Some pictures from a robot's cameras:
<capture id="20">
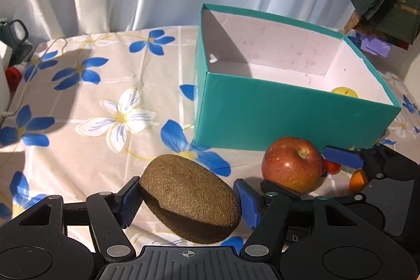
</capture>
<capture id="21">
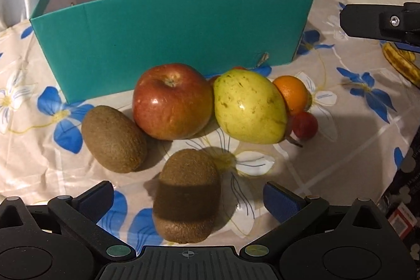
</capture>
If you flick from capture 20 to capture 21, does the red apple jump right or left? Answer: left
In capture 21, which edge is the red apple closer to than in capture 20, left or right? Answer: left
